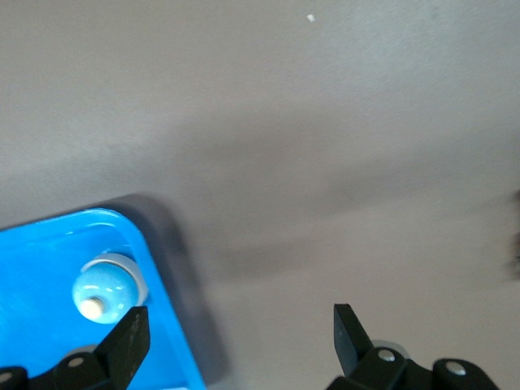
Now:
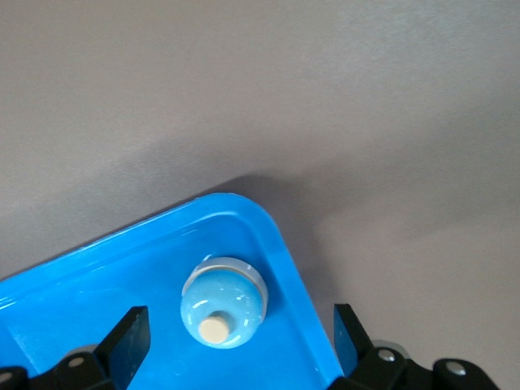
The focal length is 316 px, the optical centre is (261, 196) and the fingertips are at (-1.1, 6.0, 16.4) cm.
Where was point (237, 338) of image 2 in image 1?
[110, 317]
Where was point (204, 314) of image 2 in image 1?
[87, 295]
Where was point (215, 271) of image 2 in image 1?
[105, 265]
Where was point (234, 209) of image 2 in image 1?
[113, 222]
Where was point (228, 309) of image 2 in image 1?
[105, 295]
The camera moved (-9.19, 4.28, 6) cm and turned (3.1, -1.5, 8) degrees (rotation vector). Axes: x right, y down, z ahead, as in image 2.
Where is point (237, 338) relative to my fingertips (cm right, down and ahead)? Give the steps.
Same point in image 1: (110, 317)
Lens distortion: small
With the camera's turn undone = (110, 317) rotated by (-3.1, 1.5, -8) degrees = (136, 355)
Parallax in x = 136 - 237 = -101 px
Pixels from centre = 136 - 261 = -125 px
Depth = (focal length × move right - pixels from centre × move ahead) / parallax = (316 × (-9.19) - (-125) × 6) / (-101) = (-2904.04 - (-750)) / (-101) = -2154.04 / (-101) = 21.3 cm
Right of the camera = (x - centre x) × depth / focal length = (237 - 261) × 21.3 / 316 = -1.6 cm
Down from the camera = (y - centre y) × depth / focal length = (338 - 196) × 21.3 / 316 = 9.6 cm
From the fingertips = (right, down, depth) - fingertips = (-1.6, 9.6, 21.3) - (-1.1, 6.0, 16.4) = (-0.5, 3.6, 4.9) cm
Would the fingertips close on that exact spot? no
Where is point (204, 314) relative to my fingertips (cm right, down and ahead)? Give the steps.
Same point in image 1: (87, 295)
Lens distortion: small
With the camera's turn undone = (87, 295) rotated by (-3.1, 1.5, -8) degrees = (111, 336)
Parallax in x = 111 - 204 = -93 px
Pixels from centre = 111 - 261 = -150 px
Depth = (focal length × move right - pixels from centre × move ahead) / parallax = (316 × (-9.19) - (-150) × 6) / (-93) = (-2904.04 - (-900)) / (-93) = -2004.04 / (-93) = 21.5 cm
Right of the camera = (x - centre x) × depth / focal length = (204 - 261) × 21.5 / 316 = -3.9 cm
Down from the camera = (y - centre y) × depth / focal length = (314 - 196) × 21.5 / 316 = 8.0 cm
From the fingertips = (right, down, depth) - fingertips = (-3.9, 8.0, 21.5) - (-1.1, 6.0, 16.4) = (-2.8, 2.0, 5.1) cm
Would the fingertips close on that exact spot? no
